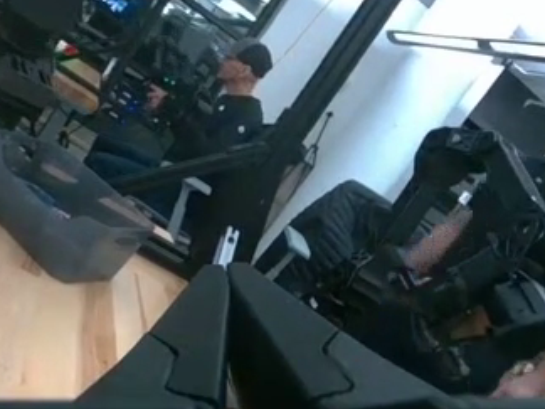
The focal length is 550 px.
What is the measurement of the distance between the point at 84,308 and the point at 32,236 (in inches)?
4.01

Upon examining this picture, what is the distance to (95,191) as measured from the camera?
73.1cm

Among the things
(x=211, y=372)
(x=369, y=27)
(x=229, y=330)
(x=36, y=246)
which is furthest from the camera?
(x=369, y=27)

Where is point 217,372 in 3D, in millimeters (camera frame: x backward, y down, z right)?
(-66, 20, -7)

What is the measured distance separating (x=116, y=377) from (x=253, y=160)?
755 millimetres

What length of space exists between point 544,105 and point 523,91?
0.19 metres

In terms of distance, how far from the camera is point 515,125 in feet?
14.93

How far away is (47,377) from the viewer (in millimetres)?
421

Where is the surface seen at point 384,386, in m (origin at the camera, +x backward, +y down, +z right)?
(-0.064, 0.020, 0.012)

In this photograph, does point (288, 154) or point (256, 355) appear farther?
point (288, 154)

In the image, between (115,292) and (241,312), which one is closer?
(241,312)

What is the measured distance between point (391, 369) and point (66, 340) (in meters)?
0.47

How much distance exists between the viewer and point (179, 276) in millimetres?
838

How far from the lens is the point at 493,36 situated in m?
3.42

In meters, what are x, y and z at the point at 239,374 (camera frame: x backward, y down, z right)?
(-0.091, 0.028, -0.006)

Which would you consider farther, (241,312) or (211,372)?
(241,312)

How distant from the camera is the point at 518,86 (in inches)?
177.98

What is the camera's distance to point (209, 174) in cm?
82.4

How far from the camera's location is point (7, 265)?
0.53 m

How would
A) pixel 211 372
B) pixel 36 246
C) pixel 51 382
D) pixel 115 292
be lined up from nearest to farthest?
pixel 211 372 < pixel 51 382 < pixel 36 246 < pixel 115 292

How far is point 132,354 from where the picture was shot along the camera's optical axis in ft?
0.22

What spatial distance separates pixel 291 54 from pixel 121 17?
1.43m

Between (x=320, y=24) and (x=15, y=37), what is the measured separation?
380.1cm
